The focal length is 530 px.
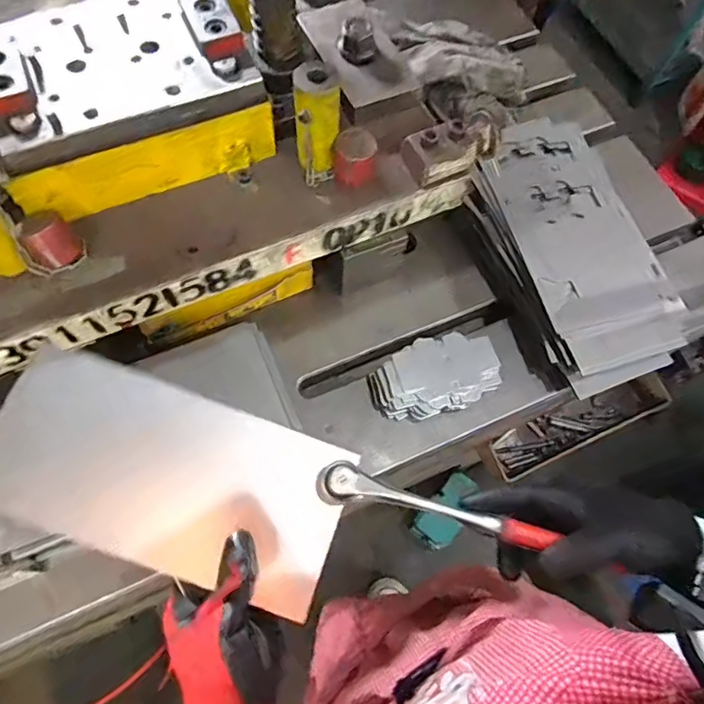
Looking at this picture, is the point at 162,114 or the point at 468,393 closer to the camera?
the point at 162,114

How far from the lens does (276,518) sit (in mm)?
380

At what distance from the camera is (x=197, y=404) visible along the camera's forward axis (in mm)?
389

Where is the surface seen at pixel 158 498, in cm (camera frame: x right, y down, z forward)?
(-13.4, 10.2, 36.6)

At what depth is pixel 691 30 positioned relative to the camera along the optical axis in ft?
7.10

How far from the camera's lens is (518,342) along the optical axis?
0.61 meters

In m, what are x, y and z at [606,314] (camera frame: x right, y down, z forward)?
(0.271, -0.040, 0.567)

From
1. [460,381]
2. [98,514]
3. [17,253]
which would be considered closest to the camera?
[98,514]

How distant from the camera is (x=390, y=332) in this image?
0.63m

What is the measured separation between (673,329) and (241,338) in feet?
1.53

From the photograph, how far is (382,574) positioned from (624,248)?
39.85 inches

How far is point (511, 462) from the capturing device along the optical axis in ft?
2.70

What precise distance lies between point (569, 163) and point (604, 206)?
6.8cm

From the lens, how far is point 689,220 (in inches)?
28.16

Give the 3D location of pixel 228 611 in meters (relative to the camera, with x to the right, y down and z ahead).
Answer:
(-0.079, 0.166, 0.338)

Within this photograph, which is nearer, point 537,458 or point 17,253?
point 17,253

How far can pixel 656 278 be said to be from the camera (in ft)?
1.92

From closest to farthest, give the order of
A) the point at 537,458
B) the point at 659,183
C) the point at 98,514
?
the point at 98,514 → the point at 659,183 → the point at 537,458

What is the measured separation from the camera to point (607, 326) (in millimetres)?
563

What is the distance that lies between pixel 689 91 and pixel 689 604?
104.08 inches

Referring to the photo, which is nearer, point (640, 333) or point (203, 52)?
point (203, 52)

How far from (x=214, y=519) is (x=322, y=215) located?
11.57 inches

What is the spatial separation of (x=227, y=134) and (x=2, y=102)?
180 mm
